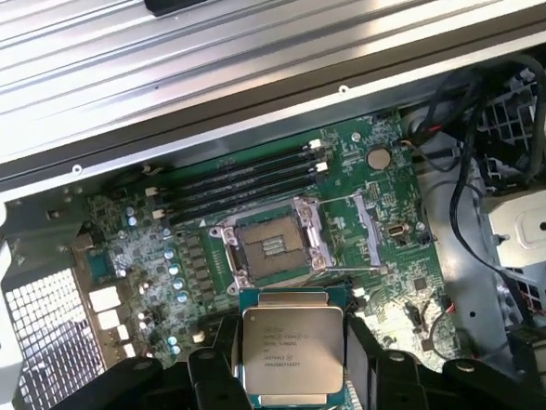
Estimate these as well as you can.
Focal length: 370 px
**Question:** Assess if the spot at <324, 330> is at a larger distance from the camera than the round coin battery at <378, 158>. Yes or no?
**Answer:** no

**Question:** Pick the farther one: the cpu at <292, 351> or the socket at <270, 242>.
**Answer:** the socket

**Question:** Quick one: depth of the spot at <108, 214>? Measure in inches.
**Answer:** ~13.1 inches

**Question:** i need the depth for the spot at <284, 40>
Measure in inches.
**Answer:** ~13.8 inches

**Question:** Depth of the spot at <320, 230> from the viewer? Measure in inches.
**Answer:** ~12.9 inches

**Question:** The socket at <270, 242> and the spot at <108, 214>: distance? Measure in inches.
**Answer:** ~6.0 inches

